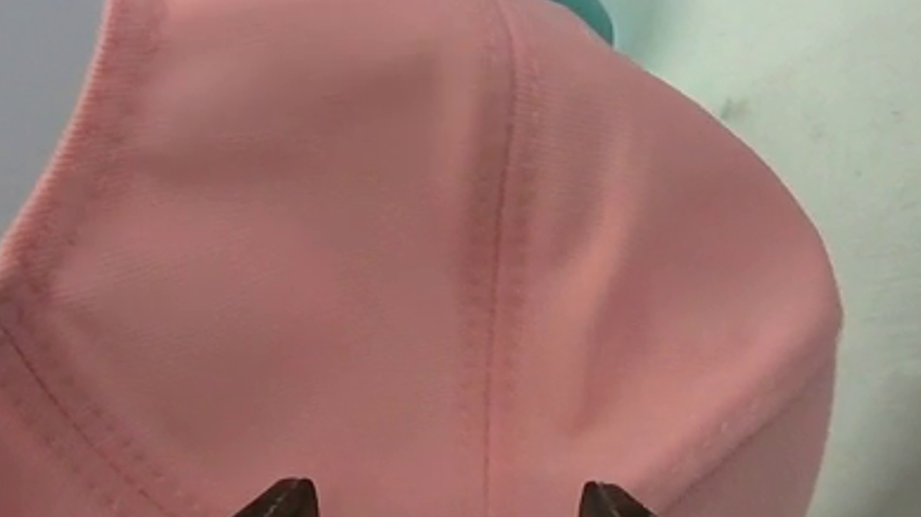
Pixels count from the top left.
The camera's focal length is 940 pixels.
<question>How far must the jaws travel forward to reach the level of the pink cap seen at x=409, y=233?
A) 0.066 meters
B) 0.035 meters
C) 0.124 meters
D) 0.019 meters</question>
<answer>B</answer>
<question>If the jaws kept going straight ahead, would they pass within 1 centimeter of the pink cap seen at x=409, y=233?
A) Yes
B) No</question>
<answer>B</answer>
